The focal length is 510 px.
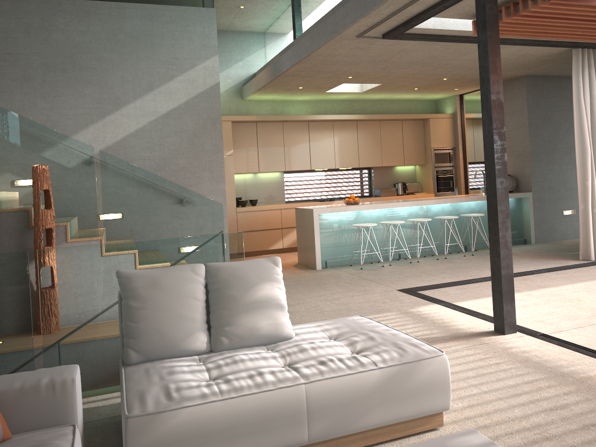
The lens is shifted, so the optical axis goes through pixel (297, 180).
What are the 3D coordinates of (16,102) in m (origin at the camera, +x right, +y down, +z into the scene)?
(-3.44, -0.96, 6.28)

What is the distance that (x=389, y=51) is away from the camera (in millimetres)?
6741

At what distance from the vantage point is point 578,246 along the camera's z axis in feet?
27.5

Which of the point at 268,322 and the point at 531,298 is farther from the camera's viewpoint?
the point at 531,298

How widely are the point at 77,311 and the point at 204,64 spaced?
14.7 feet

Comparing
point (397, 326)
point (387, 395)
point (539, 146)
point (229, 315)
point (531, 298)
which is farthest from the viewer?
point (539, 146)

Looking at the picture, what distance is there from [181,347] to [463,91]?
8.97 m

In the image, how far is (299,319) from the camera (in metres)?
4.92

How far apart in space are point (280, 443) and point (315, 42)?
198 inches

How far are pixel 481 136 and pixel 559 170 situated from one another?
8.00 ft

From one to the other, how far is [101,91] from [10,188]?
6.56ft

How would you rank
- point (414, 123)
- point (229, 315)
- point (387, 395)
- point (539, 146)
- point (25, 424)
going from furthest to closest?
point (414, 123), point (539, 146), point (229, 315), point (387, 395), point (25, 424)

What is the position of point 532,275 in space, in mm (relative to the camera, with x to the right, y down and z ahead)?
(2926, 1187, 6409)

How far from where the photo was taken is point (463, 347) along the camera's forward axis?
3.87 metres

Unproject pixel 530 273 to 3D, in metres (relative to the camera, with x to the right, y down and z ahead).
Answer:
(2.91, 1.17, 6.45)

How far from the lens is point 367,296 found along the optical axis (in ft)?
18.7

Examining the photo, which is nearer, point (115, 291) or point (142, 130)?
point (115, 291)

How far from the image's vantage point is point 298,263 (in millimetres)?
8236

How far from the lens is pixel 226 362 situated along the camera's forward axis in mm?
2647

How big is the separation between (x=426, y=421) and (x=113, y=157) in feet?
13.4

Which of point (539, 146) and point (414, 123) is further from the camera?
point (414, 123)

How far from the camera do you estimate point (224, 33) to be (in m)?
9.90

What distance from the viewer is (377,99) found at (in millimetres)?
10795
